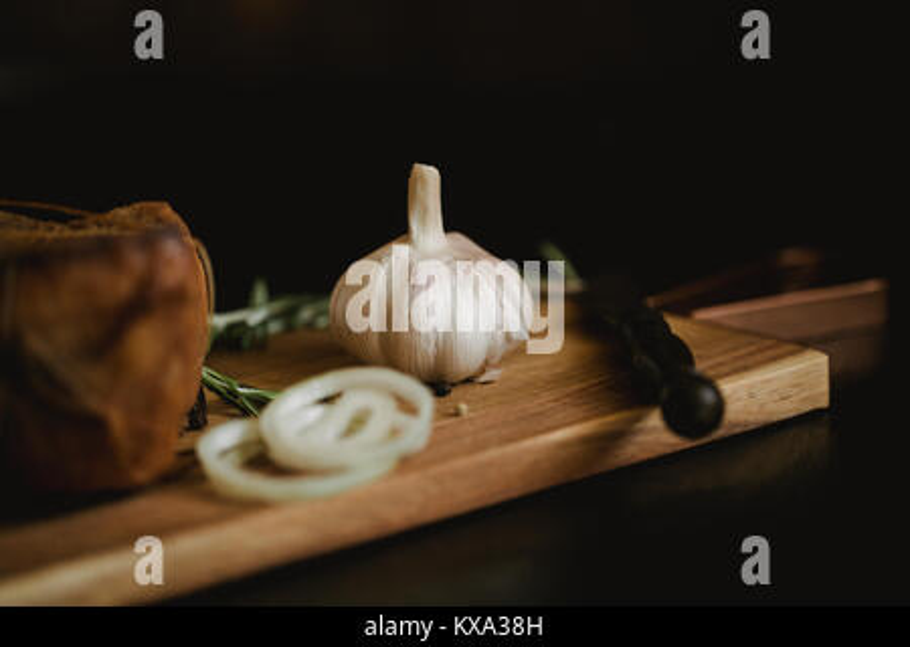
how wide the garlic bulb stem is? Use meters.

Probably around 0.009 m.

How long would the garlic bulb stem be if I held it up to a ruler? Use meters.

0.026 m end to end.

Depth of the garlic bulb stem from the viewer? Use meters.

It's about 0.389 m away.

